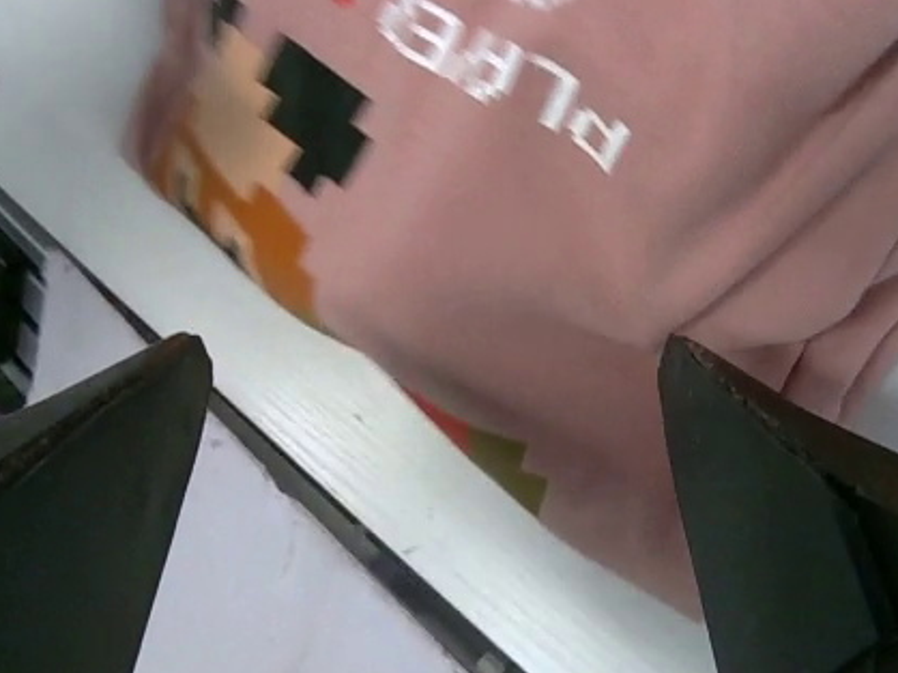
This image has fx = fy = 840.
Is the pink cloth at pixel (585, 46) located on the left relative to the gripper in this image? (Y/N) N
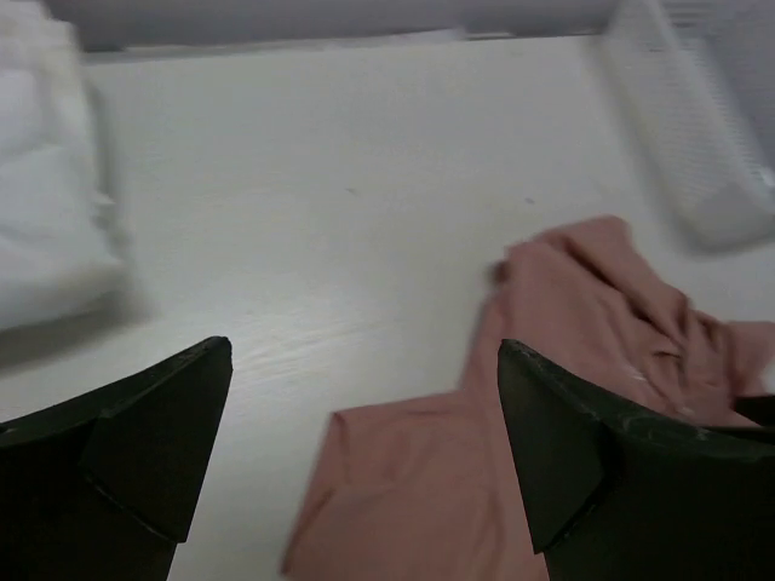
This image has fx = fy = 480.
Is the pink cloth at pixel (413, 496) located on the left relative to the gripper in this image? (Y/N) N
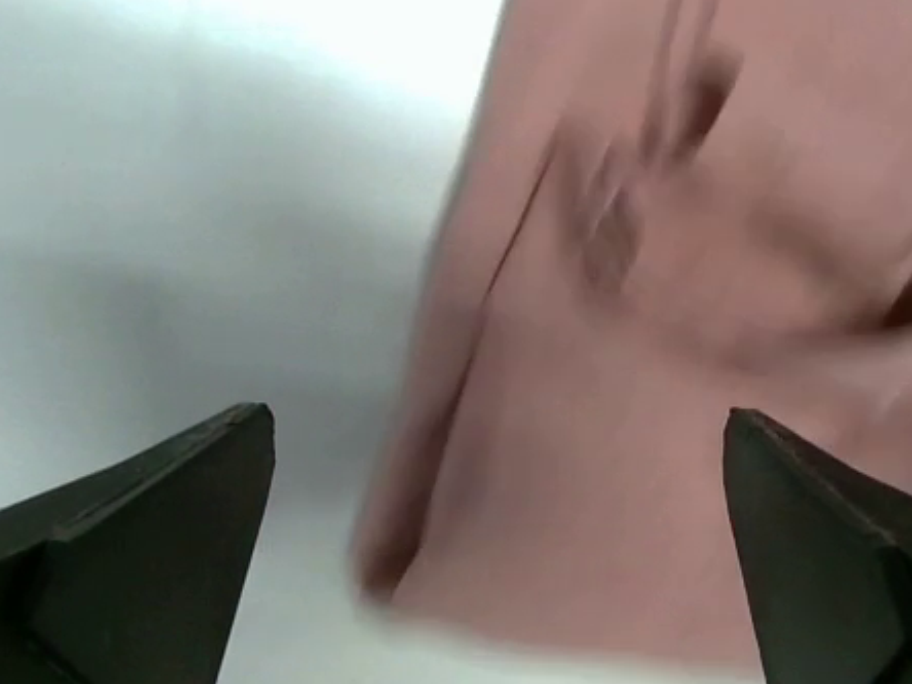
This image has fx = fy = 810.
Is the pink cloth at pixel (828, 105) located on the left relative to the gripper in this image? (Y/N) N
